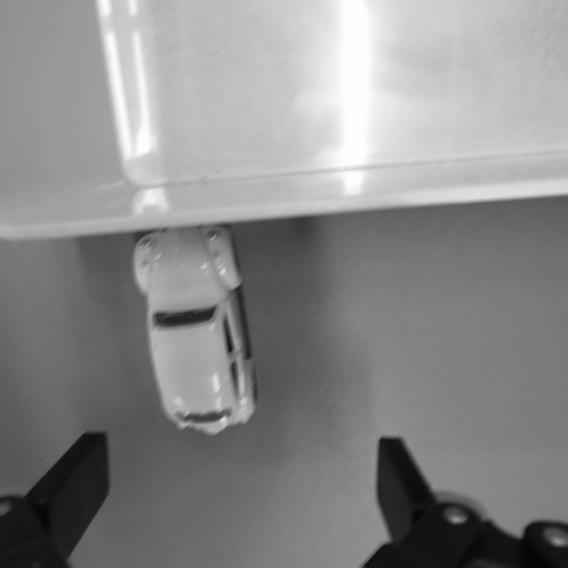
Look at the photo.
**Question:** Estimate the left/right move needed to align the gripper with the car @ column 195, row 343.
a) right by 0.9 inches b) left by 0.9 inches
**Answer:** b) left by 0.9 inches

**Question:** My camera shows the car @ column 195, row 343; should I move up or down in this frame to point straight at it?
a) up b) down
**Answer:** a) up

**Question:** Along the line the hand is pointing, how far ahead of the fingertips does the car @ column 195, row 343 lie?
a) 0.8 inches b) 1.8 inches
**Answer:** b) 1.8 inches

